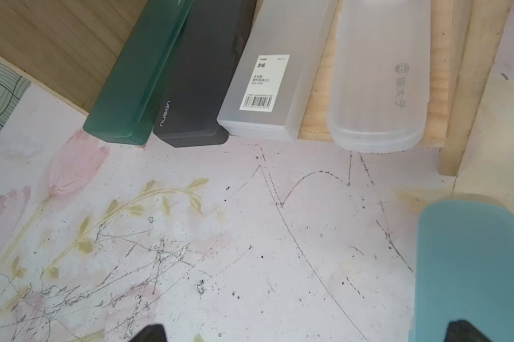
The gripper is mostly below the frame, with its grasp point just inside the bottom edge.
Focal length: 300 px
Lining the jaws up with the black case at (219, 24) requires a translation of 9.0cm to the left and 7.5cm up.
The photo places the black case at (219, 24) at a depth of 31.1cm.
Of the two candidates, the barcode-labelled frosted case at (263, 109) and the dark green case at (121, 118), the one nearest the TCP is the barcode-labelled frosted case.
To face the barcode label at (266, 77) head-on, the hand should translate 3.3cm to the left and 3.8cm up.
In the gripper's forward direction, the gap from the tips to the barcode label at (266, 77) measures 20.1cm.
